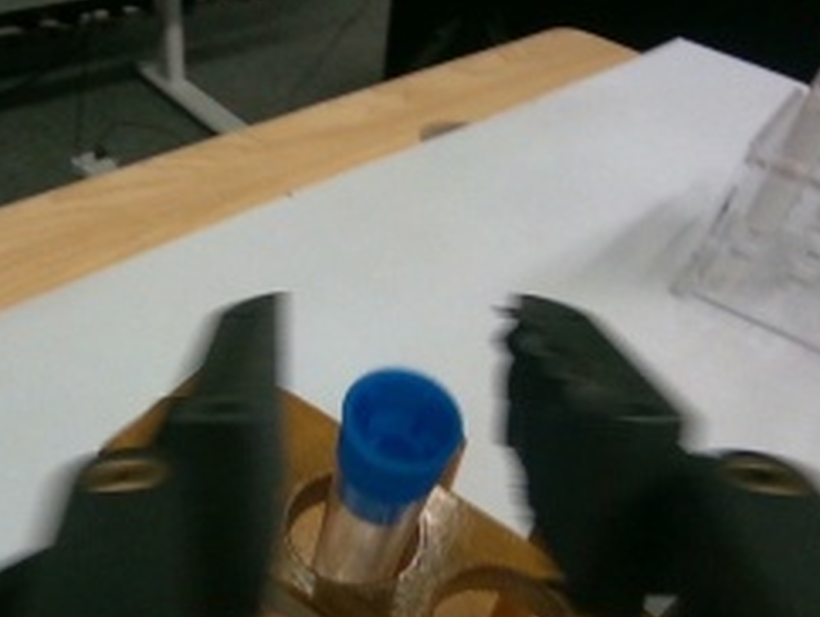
To fit around the blue cap, the fingers should spread 0.016 metres.
Looking through the camera, the blue cap is about 0.100 metres away.
